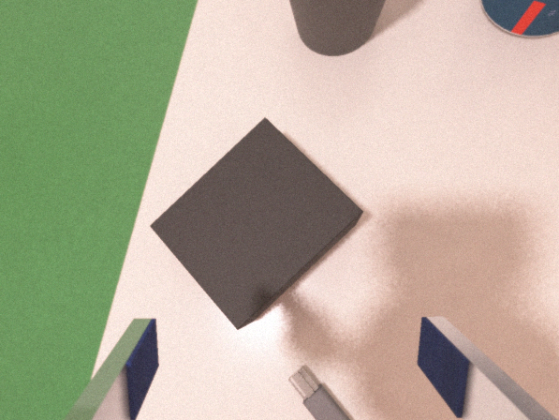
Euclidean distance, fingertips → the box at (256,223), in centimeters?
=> 10.9 cm.
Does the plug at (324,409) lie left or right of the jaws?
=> Right.
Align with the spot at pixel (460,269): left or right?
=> Right.
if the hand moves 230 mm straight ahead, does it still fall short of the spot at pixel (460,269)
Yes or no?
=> No.
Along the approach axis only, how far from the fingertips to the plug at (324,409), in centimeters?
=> 9.3 cm.
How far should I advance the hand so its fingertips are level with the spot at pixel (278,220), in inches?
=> 4.2 in.
